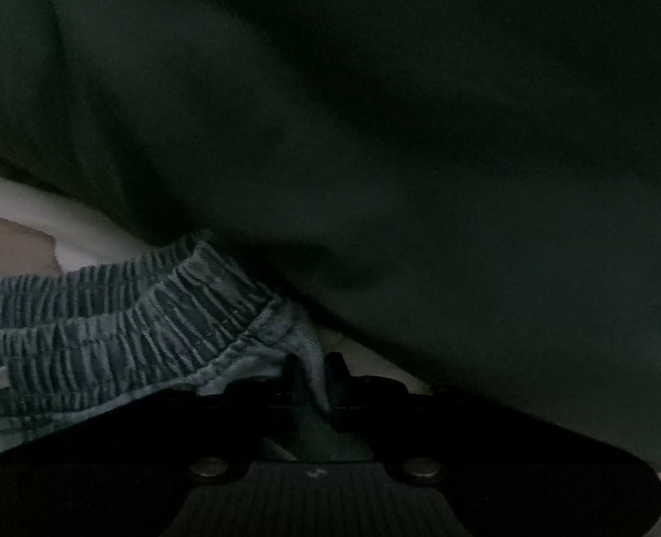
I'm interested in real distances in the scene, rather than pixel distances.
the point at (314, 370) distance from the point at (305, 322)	19 millimetres.
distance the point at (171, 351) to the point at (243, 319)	31 millimetres.
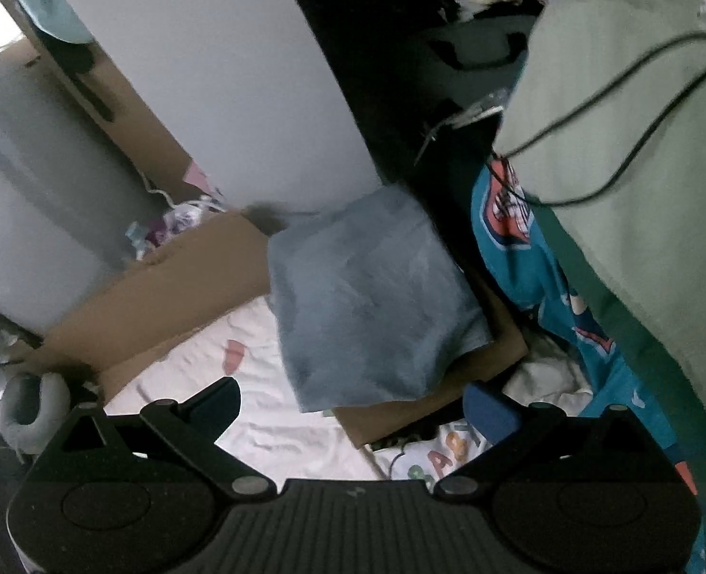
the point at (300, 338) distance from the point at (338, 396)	93 millimetres.
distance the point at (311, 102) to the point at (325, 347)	343 millimetres.
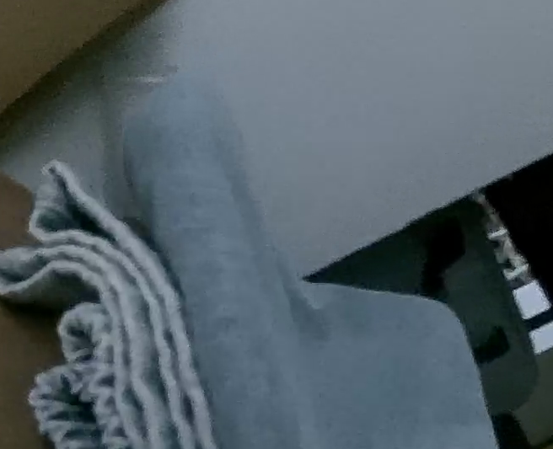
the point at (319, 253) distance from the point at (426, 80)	136 millimetres.
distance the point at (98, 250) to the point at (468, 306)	626 millimetres.
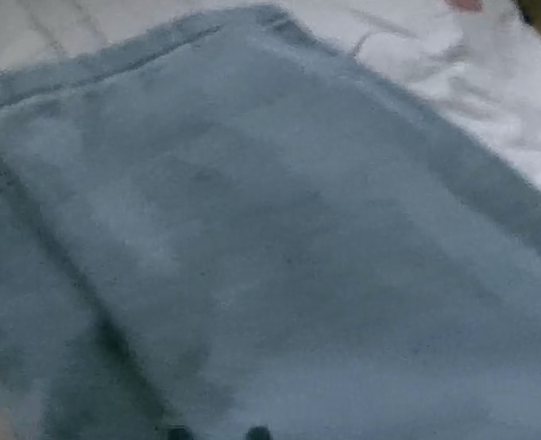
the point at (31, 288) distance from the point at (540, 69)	445 millimetres.
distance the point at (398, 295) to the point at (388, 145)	75 millimetres.
